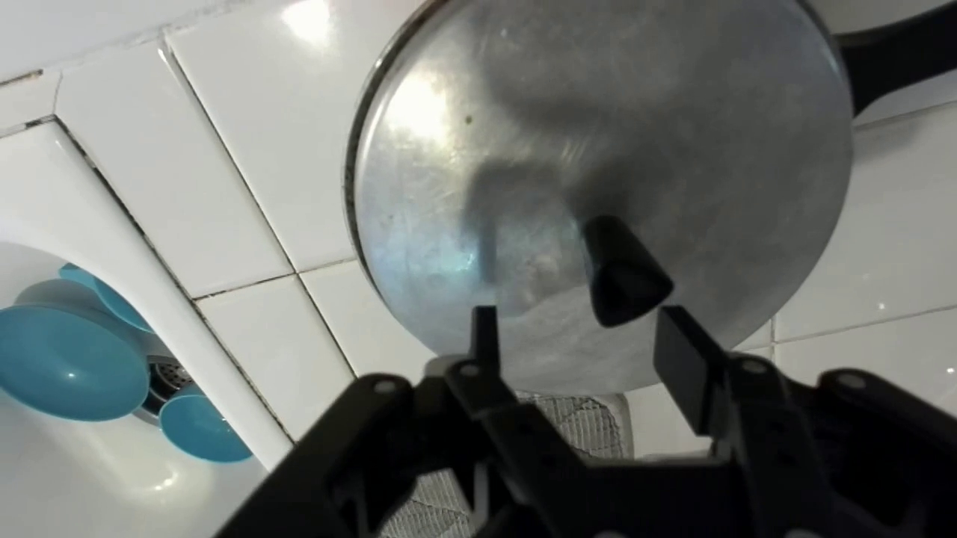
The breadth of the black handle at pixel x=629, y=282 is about 0.7 inches.
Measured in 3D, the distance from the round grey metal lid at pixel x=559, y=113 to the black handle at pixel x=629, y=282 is 1.9 inches.
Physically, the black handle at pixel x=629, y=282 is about 1.2 inches in length.
